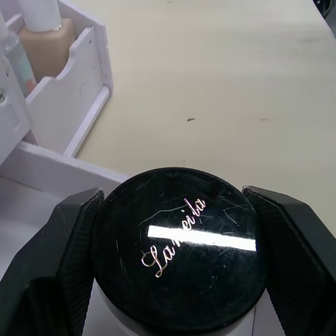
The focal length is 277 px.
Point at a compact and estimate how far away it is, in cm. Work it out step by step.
Location: (180, 245)
Endpoints: (92, 258), (262, 243)
Size in pixels = √((262 − 92)² + (258 − 243)²) = 171 px
Real size ≈ 4.6 cm
Distance = focal length × real size ÷ size in pixels = 277 × 4.6 ÷ 171 = 7.5 cm
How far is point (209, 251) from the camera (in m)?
0.071
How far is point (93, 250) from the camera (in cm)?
7.5
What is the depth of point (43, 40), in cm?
18.5
